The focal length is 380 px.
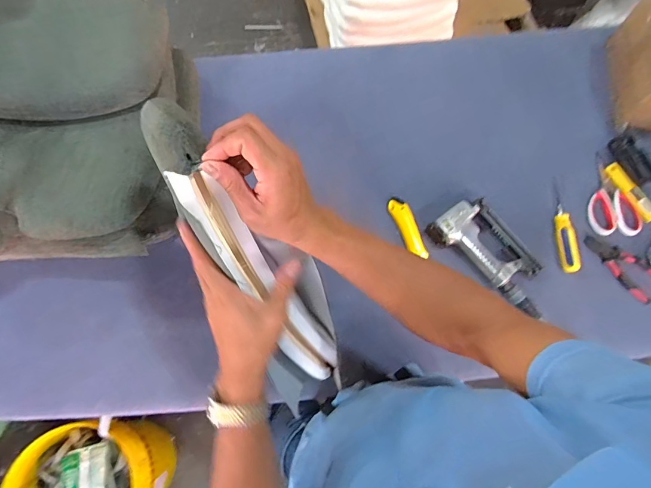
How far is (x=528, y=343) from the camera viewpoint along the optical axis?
0.355 meters

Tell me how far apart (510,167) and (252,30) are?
1.611 metres

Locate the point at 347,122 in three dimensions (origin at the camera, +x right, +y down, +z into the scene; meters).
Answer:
(0.050, -0.275, 0.860)

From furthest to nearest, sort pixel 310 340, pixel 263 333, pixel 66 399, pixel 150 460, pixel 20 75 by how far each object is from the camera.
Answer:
pixel 150 460 → pixel 66 399 → pixel 20 75 → pixel 310 340 → pixel 263 333

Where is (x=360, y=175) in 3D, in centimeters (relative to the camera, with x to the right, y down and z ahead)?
(7.9, -15.5, 86.5)

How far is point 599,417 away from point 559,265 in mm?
565

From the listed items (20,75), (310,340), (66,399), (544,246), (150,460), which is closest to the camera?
(310,340)

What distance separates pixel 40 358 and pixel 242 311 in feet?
1.829

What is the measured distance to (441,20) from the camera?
1.444 metres

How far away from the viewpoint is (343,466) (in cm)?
39.5

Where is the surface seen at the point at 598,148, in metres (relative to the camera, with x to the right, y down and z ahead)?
(0.559, -0.196, 0.784)

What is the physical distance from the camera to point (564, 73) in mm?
831

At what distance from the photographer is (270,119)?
2.772 ft

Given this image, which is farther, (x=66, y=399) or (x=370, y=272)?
(x=66, y=399)

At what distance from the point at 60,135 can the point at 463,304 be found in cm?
65.7

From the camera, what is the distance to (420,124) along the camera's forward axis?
2.810ft

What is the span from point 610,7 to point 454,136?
149.7 centimetres

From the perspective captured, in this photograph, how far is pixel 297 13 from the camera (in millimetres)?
1970

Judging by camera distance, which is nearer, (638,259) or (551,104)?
(638,259)

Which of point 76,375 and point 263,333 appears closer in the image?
point 263,333

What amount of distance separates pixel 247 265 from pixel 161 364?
0.431 meters

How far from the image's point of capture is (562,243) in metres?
0.732

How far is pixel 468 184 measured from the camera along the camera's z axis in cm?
84.2
